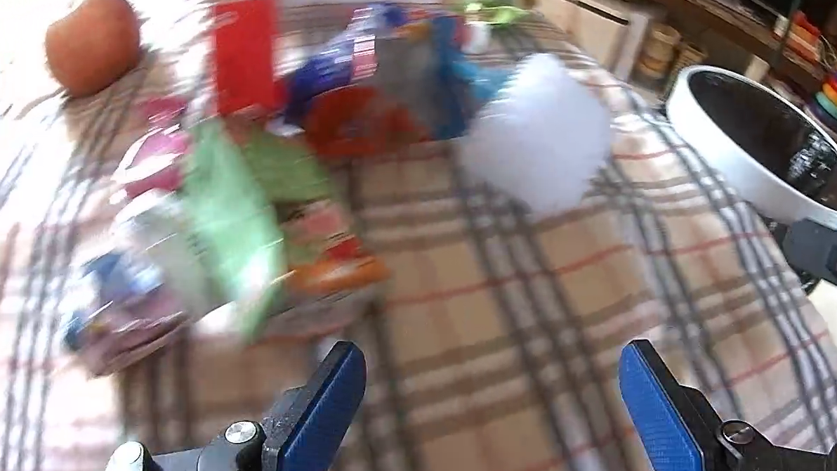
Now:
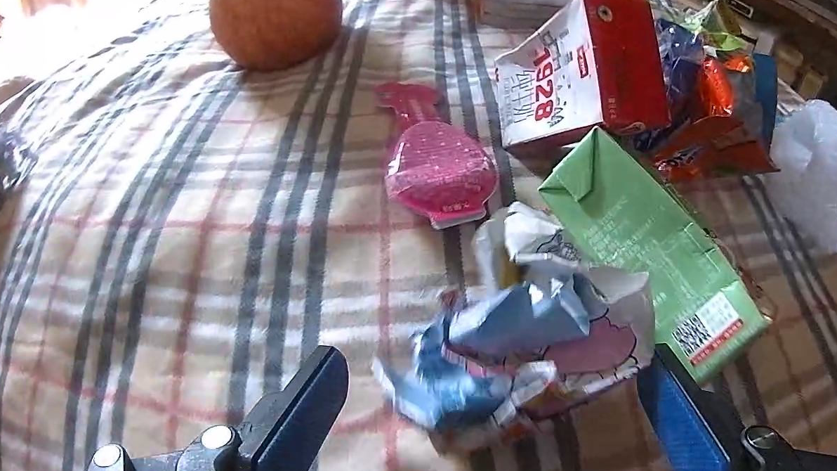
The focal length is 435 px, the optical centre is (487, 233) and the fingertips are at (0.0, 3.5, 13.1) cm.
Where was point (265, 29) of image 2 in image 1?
[76, 62]
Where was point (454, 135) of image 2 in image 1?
[168, 140]
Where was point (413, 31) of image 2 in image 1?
[193, 47]
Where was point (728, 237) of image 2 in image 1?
[396, 206]
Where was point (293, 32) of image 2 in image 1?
[96, 63]
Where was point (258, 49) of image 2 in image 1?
[72, 79]
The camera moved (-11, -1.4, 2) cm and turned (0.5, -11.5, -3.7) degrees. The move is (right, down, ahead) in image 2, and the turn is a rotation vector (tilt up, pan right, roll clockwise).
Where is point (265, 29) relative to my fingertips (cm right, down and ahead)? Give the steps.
In image 1: (76, 62)
Lens distortion: too large to triangulate
Depth by eye: about 22.0 cm
Right of the camera: about -13.7 cm
Down from the camera: about -12.5 cm
Offset = (right, down, depth) - fingertips = (-13.7, -12.5, 22.0) - (0.0, 3.5, 13.1) = (-13.7, -16.0, 8.9) cm
Between the fingers? no
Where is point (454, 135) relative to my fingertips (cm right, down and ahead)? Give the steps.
In image 1: (168, 140)
Lens distortion: too large to triangulate
Depth by eye: about 18.9 cm
Right of the camera: about -1.5 cm
Down from the camera: about -4.4 cm
Offset = (right, down, depth) - fingertips = (-1.5, -4.4, 18.9) - (0.0, 3.5, 13.1) = (-1.5, -7.9, 5.8) cm
Between the fingers? no
